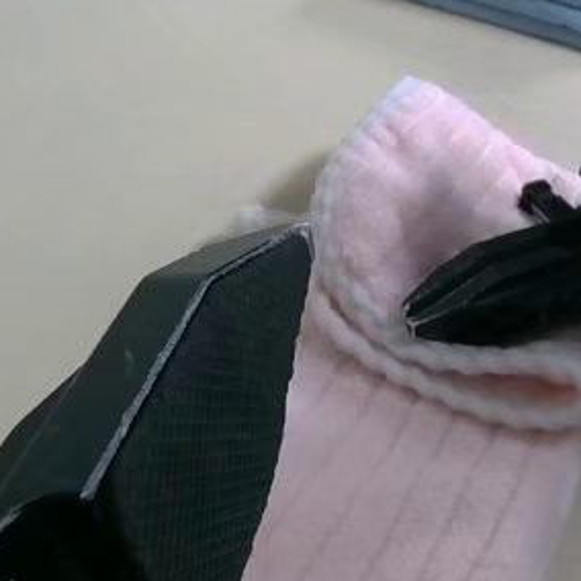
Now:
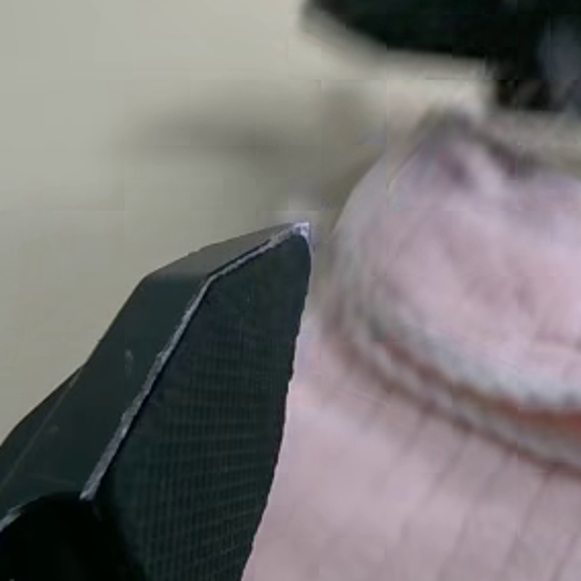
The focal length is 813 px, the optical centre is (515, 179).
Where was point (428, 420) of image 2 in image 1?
[379, 391]
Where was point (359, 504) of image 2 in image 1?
[310, 473]
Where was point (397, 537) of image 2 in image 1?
[348, 500]
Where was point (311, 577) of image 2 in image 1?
[267, 542]
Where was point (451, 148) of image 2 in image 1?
moved
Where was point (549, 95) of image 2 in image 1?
moved
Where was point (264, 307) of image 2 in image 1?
on the gripper
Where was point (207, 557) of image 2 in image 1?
on the gripper
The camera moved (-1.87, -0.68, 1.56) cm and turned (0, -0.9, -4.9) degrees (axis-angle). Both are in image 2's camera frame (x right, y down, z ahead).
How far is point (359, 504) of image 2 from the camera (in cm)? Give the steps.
Match in image 1: (310, 473)
Lens distortion: small
Corrected for the turn = (310, 473) rotated by (0, 0.9, 4.9) degrees = (299, 454)
Disparity in x = 299 − 359 = -60 px
Pixels from centre = 299 − 515 = -216 px
Depth = (focal length × move right − pixels from centre × move ahead) / disparity = (813 × (-1.87) − (-216) × 1.56) / (-60) = (-1520.31 − (-336.96)) / (-60) = -1183.35 / (-60) = 19.7 cm
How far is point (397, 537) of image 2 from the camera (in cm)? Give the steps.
Match in image 1: (348, 500)
Lens distortion: small
Corrected for the turn = (348, 500) rotated by (0, 0.9, 4.9) degrees = (335, 484)
Disparity in x = 335 − 397 = -62 px
Pixels from centre = 335 − 515 = -180 px
Depth = (focal length × move right − pixels from centre × move ahead) / disparity = (813 × (-1.87) − (-180) × 1.56) / (-62) = (-1520.31 − (-280.8)) / (-62) = -1239.51 / (-62) = 20.0 cm
